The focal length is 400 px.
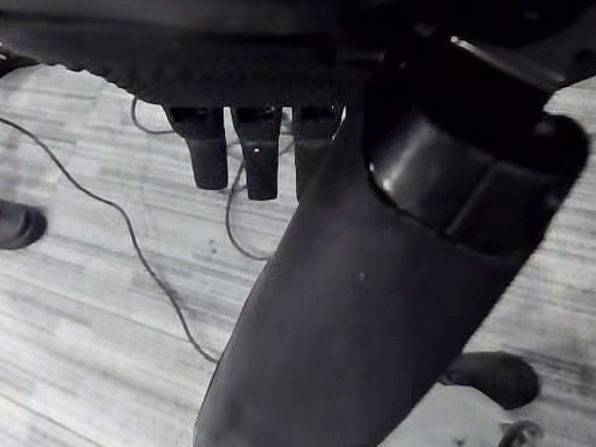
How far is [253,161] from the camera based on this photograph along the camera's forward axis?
0.532 ft

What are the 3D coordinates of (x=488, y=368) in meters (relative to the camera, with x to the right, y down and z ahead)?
(0.237, 0.181, 0.498)

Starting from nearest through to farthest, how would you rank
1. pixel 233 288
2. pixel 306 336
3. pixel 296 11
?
pixel 296 11
pixel 306 336
pixel 233 288

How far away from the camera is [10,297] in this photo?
80.5cm

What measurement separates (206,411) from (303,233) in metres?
0.063

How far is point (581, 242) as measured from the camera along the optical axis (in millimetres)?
520

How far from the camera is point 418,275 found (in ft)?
0.201

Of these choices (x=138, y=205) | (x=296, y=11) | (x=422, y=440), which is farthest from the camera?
(x=138, y=205)

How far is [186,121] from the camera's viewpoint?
12.8 centimetres

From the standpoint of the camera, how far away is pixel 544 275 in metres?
0.525

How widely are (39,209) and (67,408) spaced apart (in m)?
0.386

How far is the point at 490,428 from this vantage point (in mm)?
248

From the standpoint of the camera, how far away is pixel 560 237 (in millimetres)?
530

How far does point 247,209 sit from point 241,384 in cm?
61.8

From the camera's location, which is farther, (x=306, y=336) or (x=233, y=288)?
(x=233, y=288)

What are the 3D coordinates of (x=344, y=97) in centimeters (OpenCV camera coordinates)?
(0.9, -2.3, 7.3)

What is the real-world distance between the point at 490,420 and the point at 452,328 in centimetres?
23.9

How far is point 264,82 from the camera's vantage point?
0.069m

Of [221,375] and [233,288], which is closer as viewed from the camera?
[221,375]

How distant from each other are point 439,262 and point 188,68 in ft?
0.162

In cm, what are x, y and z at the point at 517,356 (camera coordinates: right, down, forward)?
(28.0, 17.0, 50.6)

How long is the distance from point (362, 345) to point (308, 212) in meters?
0.025

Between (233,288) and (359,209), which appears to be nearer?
(359,209)
